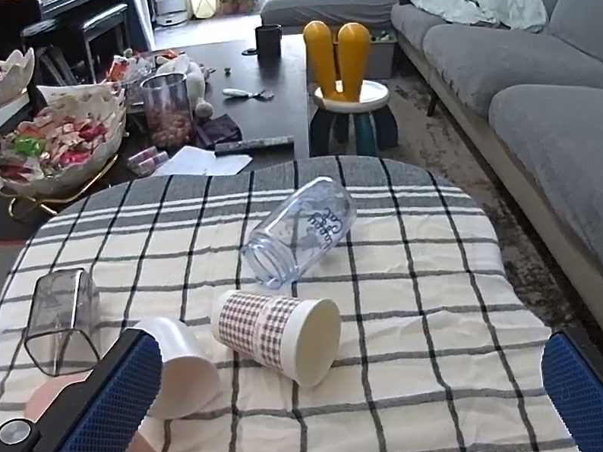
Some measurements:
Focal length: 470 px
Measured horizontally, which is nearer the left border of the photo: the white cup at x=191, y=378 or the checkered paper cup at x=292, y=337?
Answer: the white cup
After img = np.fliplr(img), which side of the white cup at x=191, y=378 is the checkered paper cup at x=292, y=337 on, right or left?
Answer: left
